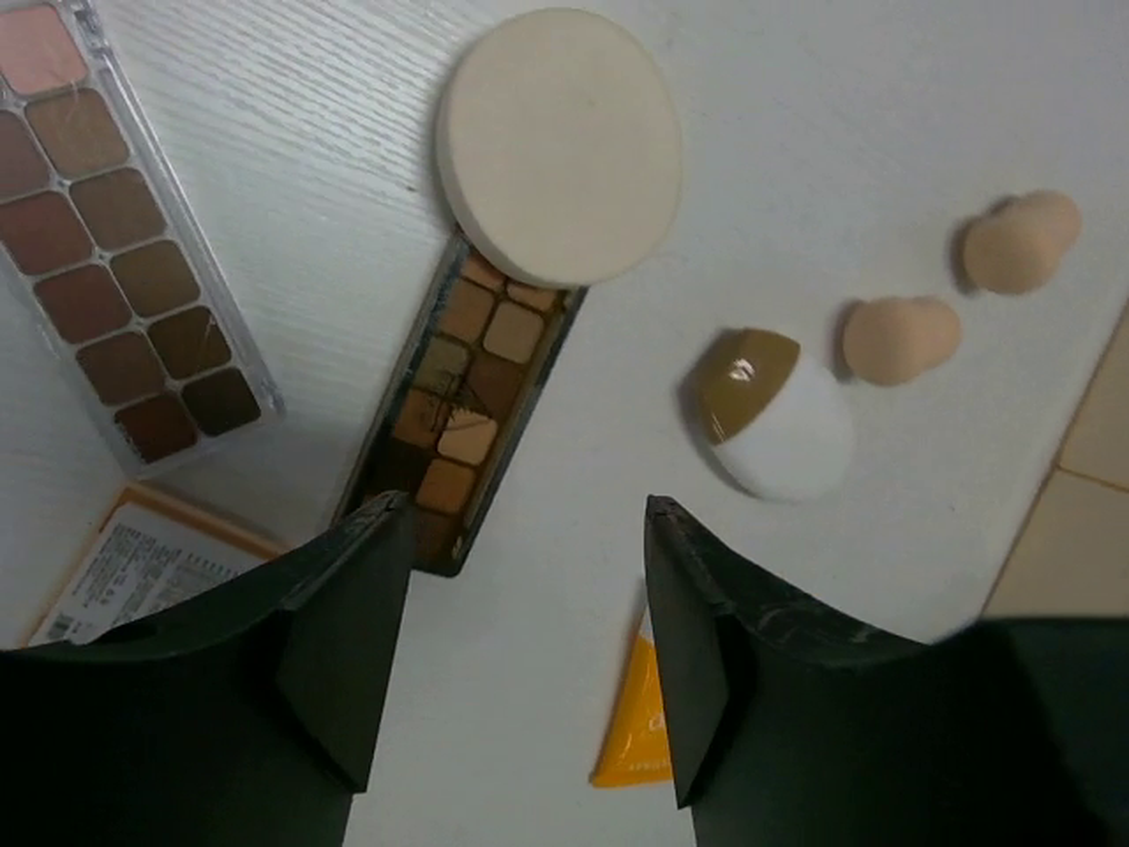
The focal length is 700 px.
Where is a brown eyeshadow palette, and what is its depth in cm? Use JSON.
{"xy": [487, 336], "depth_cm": 24.9}
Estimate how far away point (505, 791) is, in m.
0.322
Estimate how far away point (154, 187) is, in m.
0.199
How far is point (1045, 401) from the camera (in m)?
0.395
